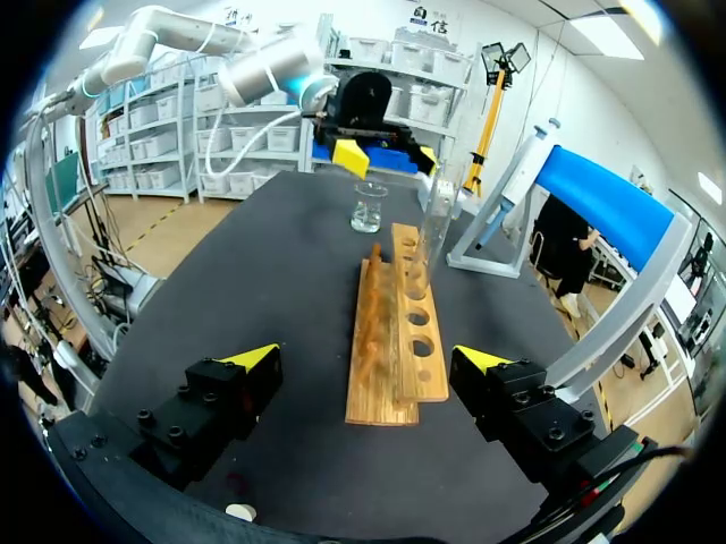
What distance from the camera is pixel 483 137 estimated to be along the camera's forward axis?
1498 mm

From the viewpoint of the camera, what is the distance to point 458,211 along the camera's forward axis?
589 mm

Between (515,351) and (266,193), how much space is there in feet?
2.066

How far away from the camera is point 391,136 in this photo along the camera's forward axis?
0.289 metres

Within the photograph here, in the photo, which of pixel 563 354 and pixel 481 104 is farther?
pixel 481 104

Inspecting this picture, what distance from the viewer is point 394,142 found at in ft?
0.990

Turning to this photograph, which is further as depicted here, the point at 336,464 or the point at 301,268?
the point at 301,268

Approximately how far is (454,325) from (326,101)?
1.246 ft

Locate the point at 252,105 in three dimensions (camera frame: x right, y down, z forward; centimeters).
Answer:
(-97.1, -133.6, 151.7)

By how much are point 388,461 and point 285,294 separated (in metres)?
0.239

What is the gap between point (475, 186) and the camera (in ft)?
6.094

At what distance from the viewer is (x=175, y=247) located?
143.1 cm

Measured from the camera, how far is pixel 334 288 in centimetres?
33.2

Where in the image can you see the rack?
[391,329]

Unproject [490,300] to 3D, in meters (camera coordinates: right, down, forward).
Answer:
(0.204, 0.060, 0.359)

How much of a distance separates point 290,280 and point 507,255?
18.62 inches

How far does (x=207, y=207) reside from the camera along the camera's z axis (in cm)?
195.9

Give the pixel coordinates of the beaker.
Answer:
(365, 206)

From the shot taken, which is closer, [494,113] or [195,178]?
[494,113]
